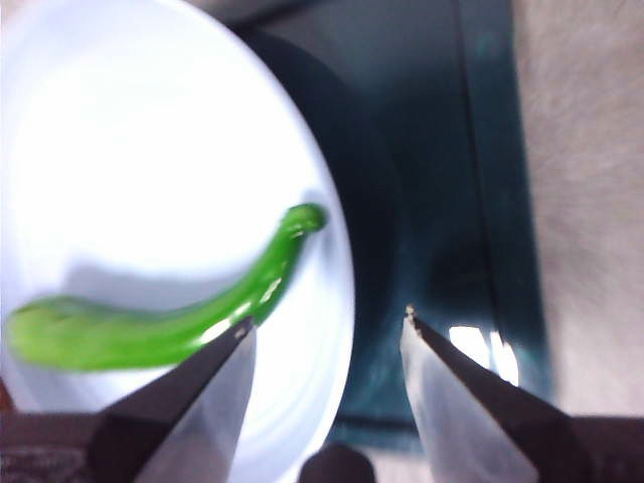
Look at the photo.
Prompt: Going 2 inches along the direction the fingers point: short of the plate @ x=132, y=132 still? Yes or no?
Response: yes

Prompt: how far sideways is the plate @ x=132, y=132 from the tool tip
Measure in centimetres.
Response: 8.2 to the left

